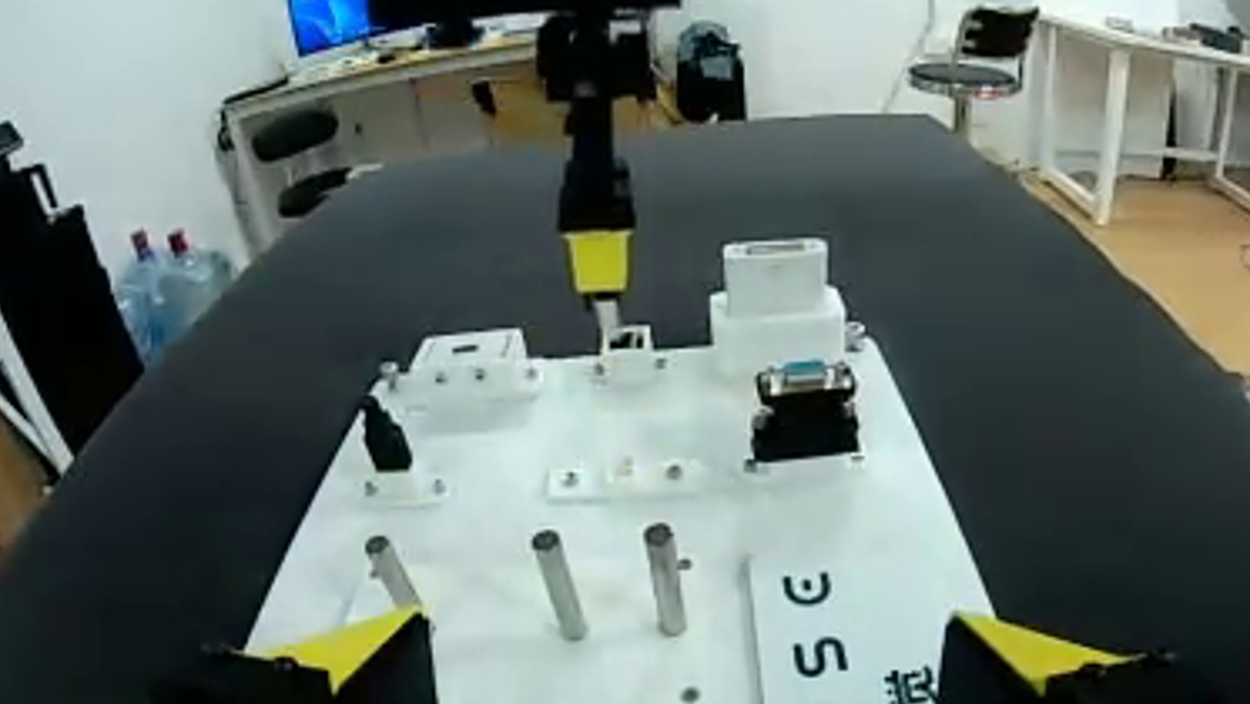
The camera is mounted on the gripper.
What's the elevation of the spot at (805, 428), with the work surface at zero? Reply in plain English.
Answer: It's 26 mm up.
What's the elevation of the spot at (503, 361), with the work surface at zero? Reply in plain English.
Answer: It's 24 mm up.
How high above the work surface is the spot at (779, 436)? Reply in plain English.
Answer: Its height is 23 mm.
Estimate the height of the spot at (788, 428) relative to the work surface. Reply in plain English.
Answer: Its height is 26 mm.
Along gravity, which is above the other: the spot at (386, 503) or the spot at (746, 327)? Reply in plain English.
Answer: The spot at (746, 327) is higher.
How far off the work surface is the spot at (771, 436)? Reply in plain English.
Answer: Its height is 23 mm.
